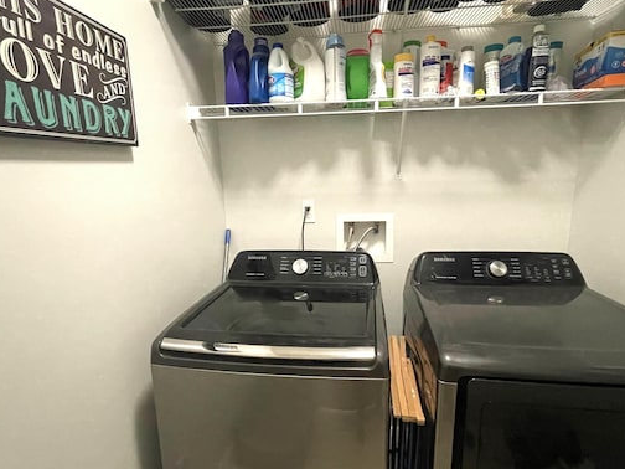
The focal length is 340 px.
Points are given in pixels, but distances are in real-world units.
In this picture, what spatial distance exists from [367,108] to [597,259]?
109cm

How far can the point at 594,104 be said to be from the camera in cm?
135

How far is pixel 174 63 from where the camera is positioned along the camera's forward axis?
4.15 ft

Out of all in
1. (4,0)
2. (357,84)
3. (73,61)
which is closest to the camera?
(4,0)

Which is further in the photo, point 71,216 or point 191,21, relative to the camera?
point 191,21

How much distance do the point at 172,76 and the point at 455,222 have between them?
4.33 feet

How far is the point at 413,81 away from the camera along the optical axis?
4.15 feet

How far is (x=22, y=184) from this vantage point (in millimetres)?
711

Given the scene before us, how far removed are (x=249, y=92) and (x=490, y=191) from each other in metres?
1.13

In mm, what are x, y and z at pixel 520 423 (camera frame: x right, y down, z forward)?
(495, 450, 786)

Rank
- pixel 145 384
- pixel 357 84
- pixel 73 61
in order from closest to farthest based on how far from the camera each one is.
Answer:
pixel 73 61 → pixel 145 384 → pixel 357 84

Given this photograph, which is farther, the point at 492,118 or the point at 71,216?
the point at 492,118

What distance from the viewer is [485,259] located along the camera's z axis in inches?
50.7

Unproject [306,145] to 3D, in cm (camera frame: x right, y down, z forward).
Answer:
(-2, -41, 161)

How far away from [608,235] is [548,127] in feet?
1.69

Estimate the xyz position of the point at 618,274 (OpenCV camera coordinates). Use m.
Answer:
(1.12, 0.15, 1.21)

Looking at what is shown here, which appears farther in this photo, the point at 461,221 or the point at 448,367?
the point at 461,221

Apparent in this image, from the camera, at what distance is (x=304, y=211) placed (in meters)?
1.65

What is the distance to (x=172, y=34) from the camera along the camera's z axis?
4.13 feet

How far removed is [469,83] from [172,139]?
3.63ft

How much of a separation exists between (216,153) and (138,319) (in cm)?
86

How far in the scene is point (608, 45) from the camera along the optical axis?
1.11 meters

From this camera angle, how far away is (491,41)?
141cm
